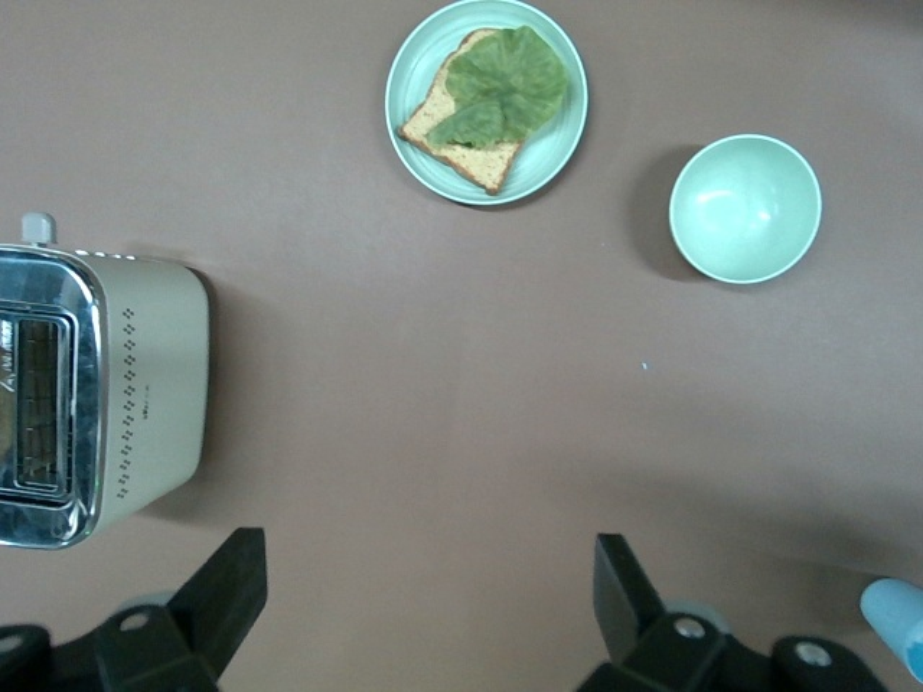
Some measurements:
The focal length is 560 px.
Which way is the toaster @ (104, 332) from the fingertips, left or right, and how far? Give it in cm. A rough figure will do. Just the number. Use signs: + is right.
-29
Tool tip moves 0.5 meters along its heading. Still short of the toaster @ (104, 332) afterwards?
no
